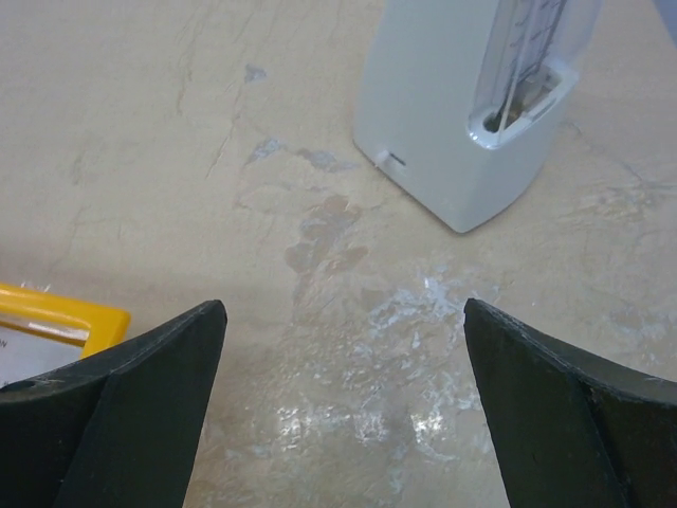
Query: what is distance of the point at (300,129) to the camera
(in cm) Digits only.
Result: 28.5
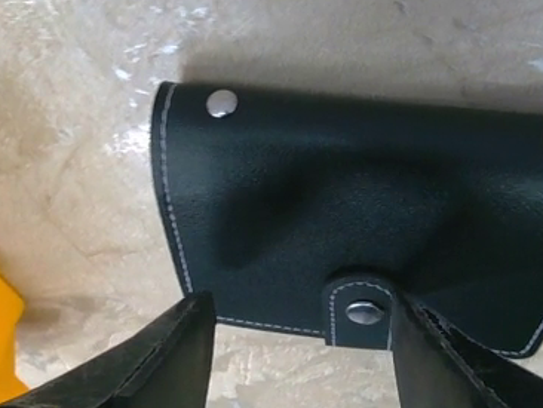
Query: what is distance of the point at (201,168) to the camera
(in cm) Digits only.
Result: 13.3
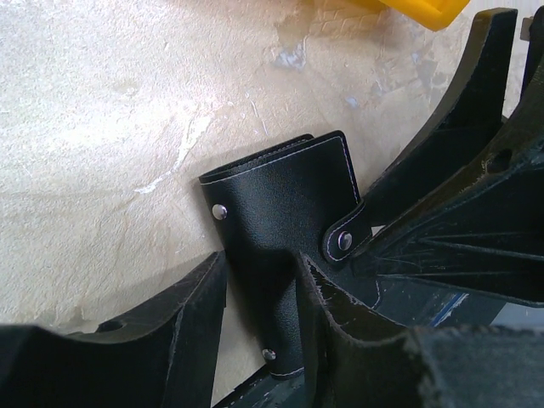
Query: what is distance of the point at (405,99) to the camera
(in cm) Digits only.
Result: 22.6
